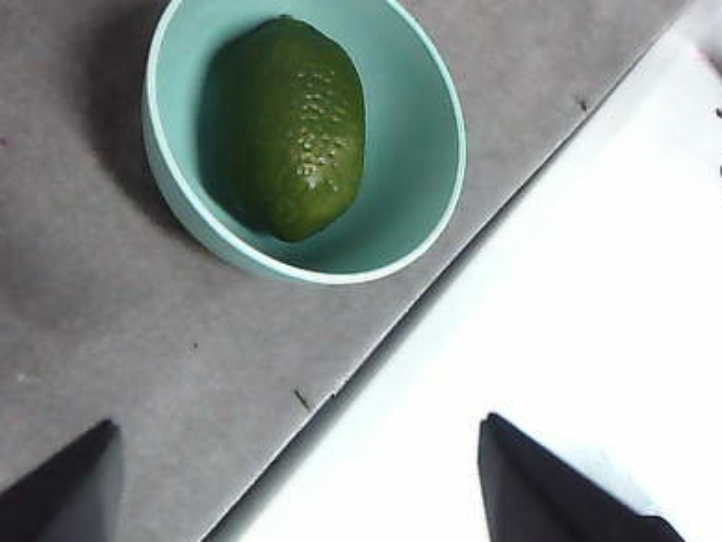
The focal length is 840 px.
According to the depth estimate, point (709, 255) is 45.0 cm from the camera.
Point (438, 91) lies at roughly 32.1 cm from the camera.
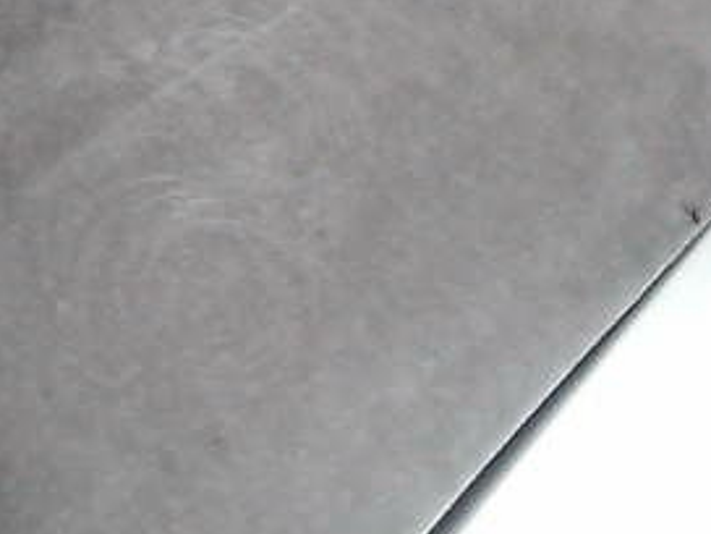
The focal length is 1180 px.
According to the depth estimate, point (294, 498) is 31.9 cm from the camera.
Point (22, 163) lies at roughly 31.8 cm from the camera.
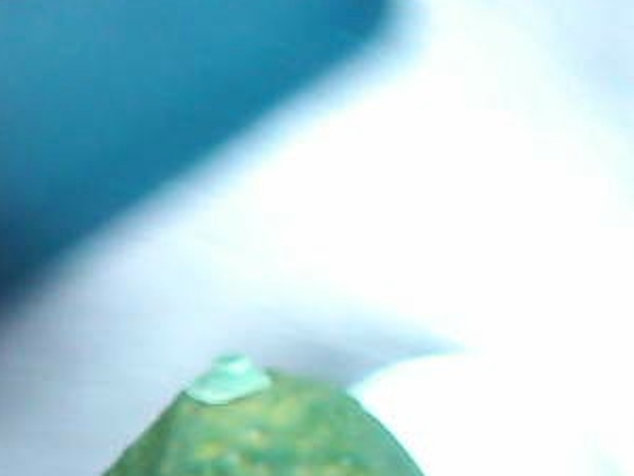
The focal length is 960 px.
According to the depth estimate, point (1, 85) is 32.7 cm from the camera.
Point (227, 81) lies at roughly 35.6 cm from the camera.
